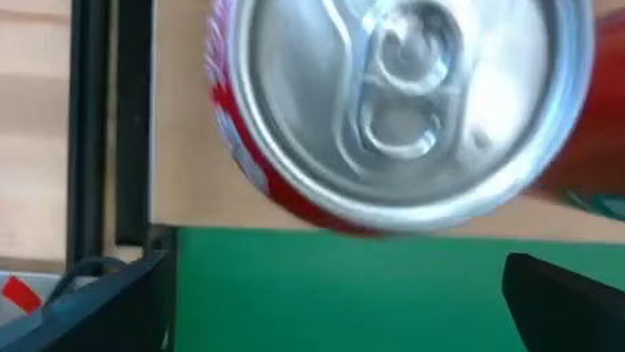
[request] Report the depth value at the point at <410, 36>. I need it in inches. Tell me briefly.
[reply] Roughly 2.7 inches from the viewpoint.
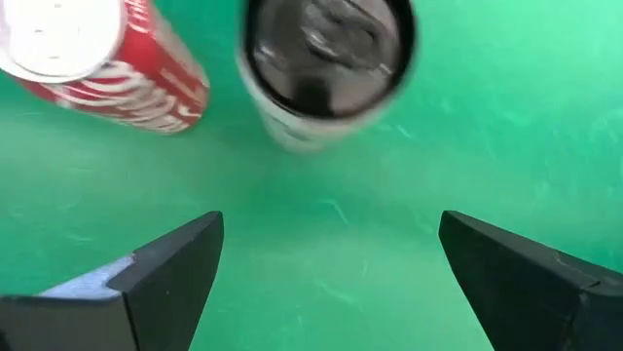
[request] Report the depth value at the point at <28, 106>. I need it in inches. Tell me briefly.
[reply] Roughly 10.2 inches from the viewpoint.
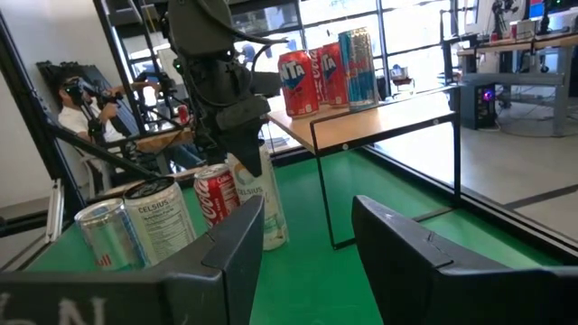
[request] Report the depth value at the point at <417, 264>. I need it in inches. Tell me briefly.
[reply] Roughly 2.5 inches from the viewpoint.
